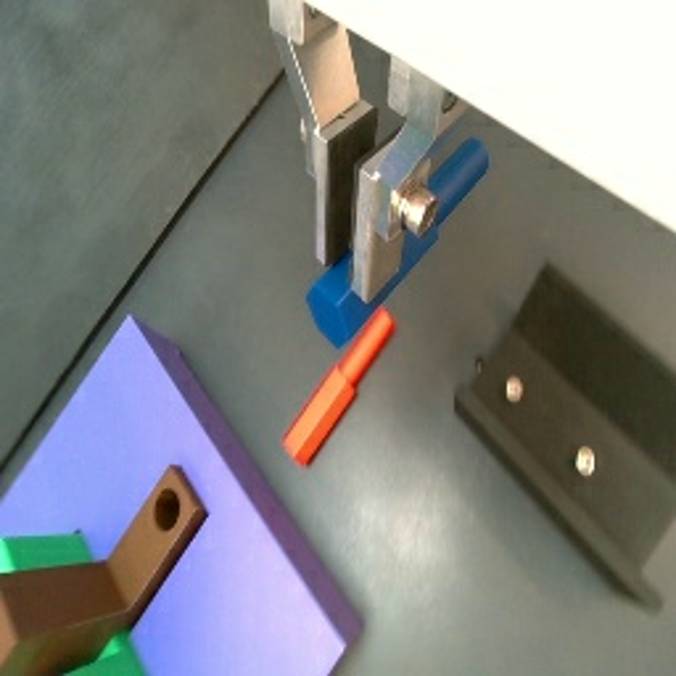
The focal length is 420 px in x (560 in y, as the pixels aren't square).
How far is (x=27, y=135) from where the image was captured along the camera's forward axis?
33.0cm

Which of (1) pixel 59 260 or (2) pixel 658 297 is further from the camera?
(1) pixel 59 260

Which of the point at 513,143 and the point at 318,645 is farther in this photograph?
the point at 513,143

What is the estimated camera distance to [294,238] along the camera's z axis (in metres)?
0.35

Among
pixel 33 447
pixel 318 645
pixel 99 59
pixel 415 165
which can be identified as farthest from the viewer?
pixel 33 447

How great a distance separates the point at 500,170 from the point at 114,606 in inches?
13.39

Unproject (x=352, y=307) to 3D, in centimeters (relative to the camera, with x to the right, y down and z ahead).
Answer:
(0.8, -0.9, 15.7)

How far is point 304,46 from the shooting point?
0.395 feet

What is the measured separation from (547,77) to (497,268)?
0.820 ft

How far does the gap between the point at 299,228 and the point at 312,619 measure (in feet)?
0.73

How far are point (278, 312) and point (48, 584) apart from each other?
19.7 cm

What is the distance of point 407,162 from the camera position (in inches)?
4.39

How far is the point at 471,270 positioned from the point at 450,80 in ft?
0.79

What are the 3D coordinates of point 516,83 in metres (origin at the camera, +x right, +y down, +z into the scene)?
(0.030, -0.031, 0.066)

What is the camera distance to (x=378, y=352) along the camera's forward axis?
306mm

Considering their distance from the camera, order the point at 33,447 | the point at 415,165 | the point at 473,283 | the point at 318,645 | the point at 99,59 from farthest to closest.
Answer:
the point at 33,447
the point at 99,59
the point at 473,283
the point at 318,645
the point at 415,165

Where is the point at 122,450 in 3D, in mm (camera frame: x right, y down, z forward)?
(-143, 57, 284)

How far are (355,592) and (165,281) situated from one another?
0.26m

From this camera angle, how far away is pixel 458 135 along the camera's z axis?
1.078 feet

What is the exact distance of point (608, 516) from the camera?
0.24 m

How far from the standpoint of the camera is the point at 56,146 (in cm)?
33.8

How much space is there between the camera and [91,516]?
0.28 m

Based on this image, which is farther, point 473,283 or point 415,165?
point 473,283
